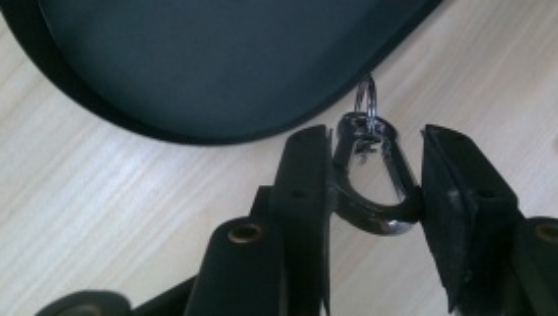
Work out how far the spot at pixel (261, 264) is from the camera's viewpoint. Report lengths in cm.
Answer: 6.6
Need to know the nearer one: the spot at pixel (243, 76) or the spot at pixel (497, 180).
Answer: spot at pixel (497, 180)
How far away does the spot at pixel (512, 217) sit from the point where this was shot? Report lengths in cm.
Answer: 7.1
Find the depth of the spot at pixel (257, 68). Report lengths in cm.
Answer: 19.9
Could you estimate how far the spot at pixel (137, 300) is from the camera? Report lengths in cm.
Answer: 20.9
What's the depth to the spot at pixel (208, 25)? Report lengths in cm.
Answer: 19.6
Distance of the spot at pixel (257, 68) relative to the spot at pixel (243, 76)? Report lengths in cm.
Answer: 0.7
